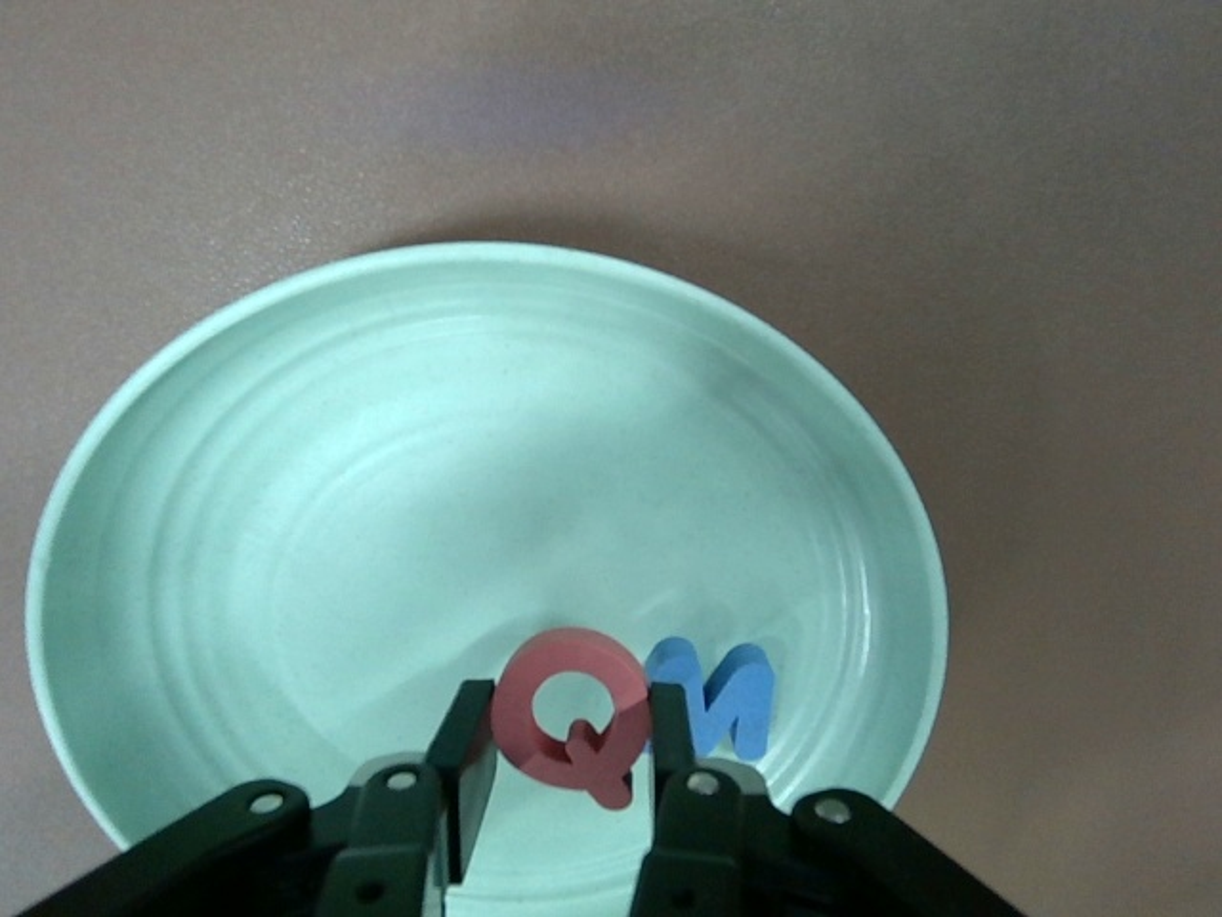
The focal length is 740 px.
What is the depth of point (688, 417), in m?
0.167
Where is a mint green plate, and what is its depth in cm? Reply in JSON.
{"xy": [413, 459], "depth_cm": 16.8}
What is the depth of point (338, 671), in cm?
18.8
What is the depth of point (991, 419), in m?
0.176
